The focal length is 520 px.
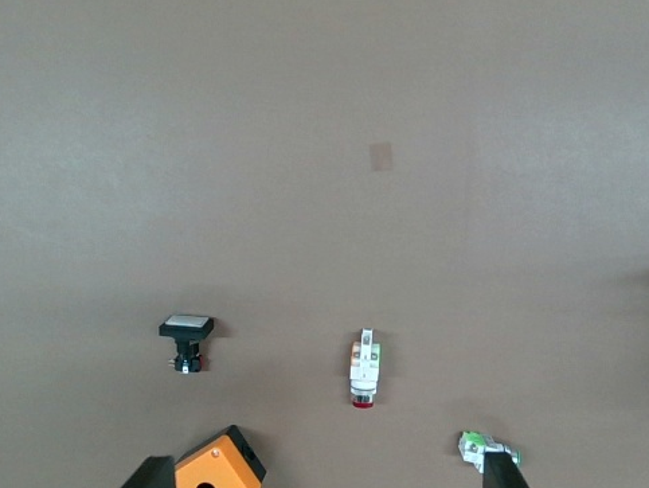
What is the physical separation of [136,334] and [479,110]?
0.453 m

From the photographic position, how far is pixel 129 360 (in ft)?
1.986

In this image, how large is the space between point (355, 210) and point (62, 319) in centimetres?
35.6

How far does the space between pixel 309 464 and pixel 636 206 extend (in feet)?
1.520

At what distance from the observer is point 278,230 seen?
58.0 centimetres

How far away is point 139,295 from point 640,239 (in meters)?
0.558

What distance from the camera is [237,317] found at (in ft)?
1.936

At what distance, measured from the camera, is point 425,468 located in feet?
1.887

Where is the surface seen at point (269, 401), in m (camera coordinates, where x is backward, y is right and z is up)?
(-0.591, -0.062, -0.179)

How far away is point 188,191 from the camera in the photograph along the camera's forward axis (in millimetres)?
588

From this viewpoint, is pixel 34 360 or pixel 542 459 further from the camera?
pixel 34 360

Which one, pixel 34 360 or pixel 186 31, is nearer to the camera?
pixel 186 31

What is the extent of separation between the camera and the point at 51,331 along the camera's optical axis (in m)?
0.613

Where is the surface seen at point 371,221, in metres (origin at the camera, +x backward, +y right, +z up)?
(-0.569, 0.052, 0.024)

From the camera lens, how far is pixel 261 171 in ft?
1.897

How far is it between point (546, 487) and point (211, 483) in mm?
371

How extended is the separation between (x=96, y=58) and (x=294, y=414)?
1.469ft

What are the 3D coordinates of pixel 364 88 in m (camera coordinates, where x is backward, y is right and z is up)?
(-0.562, 0.044, 0.166)

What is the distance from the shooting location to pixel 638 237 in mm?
539

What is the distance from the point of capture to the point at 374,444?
580 mm

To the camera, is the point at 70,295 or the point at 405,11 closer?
the point at 405,11
